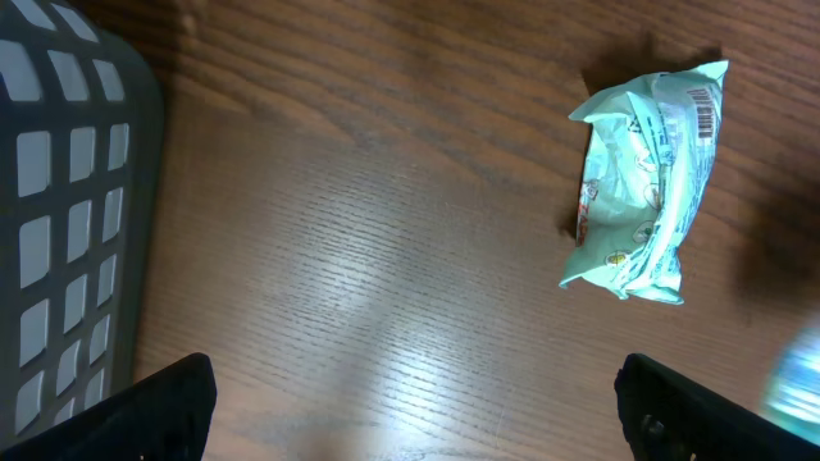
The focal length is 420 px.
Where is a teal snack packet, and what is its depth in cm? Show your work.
Position in the image: (637, 179)
Edges: (625, 299), (651, 73)
Size in the image = √((651 - 625)² + (299 - 73)²) = 227 px
Real size ≈ 11.5 cm
Depth = focal length · real size / size in the image = 420 · 11.5 / 227 = 21.3 cm
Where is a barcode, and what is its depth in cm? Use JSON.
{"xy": [704, 113], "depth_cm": 19.0}
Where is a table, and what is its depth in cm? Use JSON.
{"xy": [359, 256], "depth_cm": 25.4}
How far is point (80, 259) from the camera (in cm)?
18.2
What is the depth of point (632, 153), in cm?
19.1
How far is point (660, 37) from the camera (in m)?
0.208
